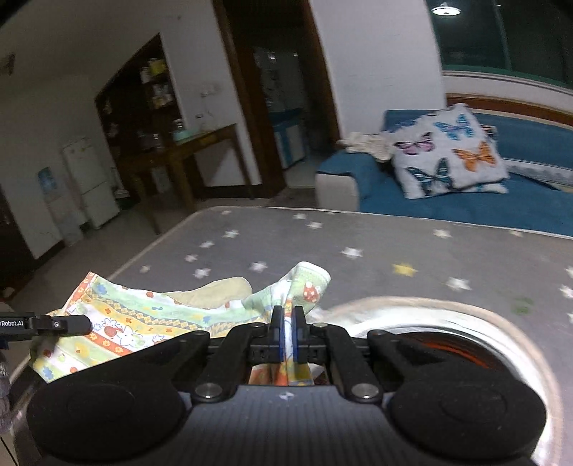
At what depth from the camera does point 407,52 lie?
122.7 centimetres

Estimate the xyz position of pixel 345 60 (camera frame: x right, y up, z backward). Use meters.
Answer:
(0.398, 1.276, -1.461)

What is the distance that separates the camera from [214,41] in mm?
1781

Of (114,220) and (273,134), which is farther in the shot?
(114,220)

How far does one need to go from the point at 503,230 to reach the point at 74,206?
4.750 metres

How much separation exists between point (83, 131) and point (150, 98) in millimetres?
1699

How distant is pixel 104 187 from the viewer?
3396mm

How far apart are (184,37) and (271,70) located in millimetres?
1691

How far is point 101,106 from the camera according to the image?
3.147m

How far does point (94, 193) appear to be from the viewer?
3.241 meters

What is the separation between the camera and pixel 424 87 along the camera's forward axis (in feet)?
4.325

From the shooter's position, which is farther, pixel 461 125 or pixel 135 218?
pixel 135 218

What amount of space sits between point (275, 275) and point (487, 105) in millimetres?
1971

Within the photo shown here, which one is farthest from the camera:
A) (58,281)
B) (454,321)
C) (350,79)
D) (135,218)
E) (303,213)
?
(135,218)

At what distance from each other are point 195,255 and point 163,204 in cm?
328.3

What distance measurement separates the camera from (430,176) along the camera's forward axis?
111.2 centimetres

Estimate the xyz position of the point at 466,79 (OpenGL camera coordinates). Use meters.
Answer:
(1.387, 1.304, -1.392)

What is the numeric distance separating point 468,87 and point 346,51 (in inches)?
39.59

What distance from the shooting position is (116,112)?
3.152m

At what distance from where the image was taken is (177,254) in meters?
0.488

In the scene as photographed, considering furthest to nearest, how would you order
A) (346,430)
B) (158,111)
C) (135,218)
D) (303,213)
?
(135,218) > (158,111) > (303,213) > (346,430)

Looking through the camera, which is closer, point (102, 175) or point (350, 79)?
point (350, 79)

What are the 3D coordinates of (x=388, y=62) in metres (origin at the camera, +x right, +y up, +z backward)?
(0.664, 1.203, -1.335)
